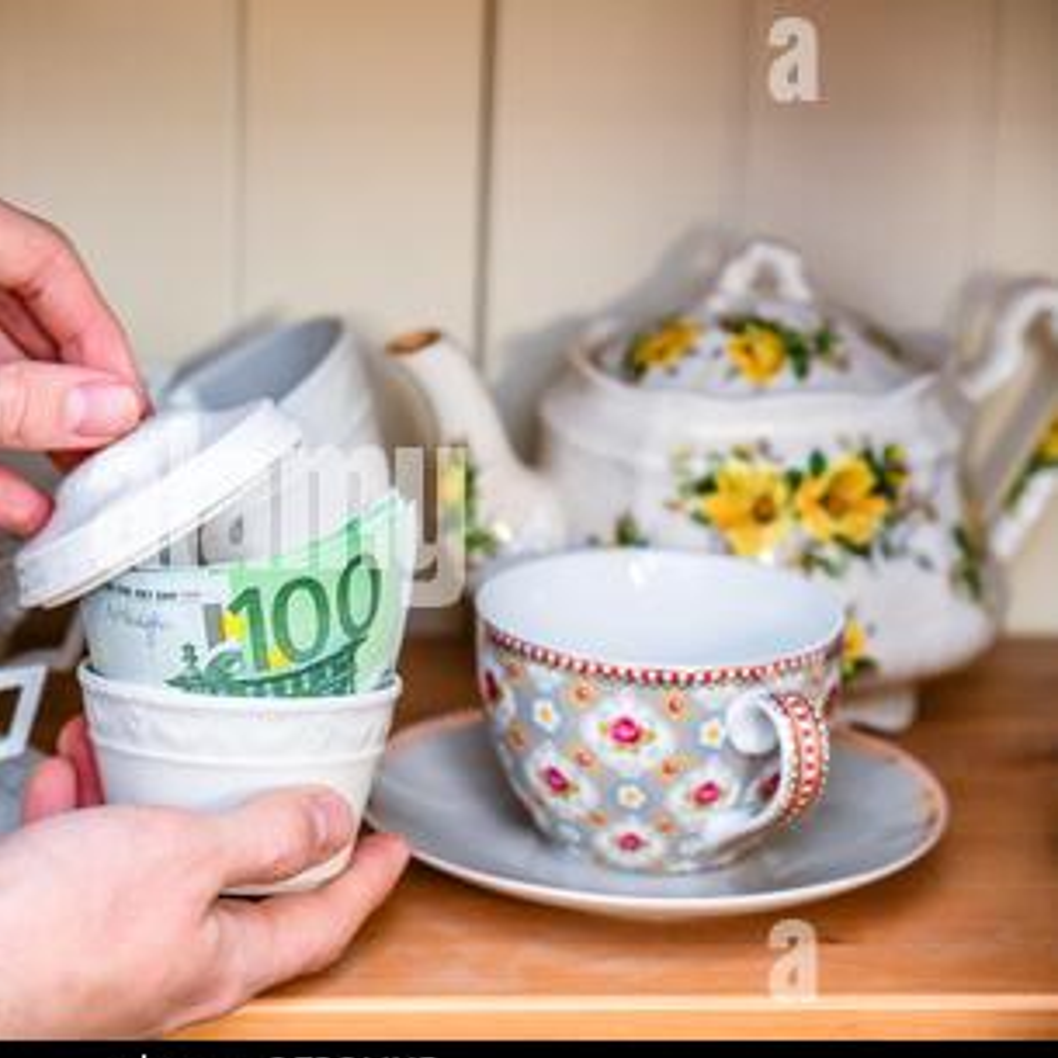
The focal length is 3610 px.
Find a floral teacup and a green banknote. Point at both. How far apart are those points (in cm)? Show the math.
Floral teacup: pixel (660, 702), depth ≈ 95.4 cm
Green banknote: pixel (265, 615), depth ≈ 91.8 cm
Difference across the image ≈ 10.7 cm
Depth difference = 95.4 - 91.8 = 3.6 cm
Total distance = √(difference across the image² + depth difference²) = √(10.7² + 3.6²) = 11.3 cm
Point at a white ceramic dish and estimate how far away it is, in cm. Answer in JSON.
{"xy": [549, 872], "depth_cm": 99.1}
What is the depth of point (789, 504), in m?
1.076
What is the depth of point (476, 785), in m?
1.051
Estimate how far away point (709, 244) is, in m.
1.184
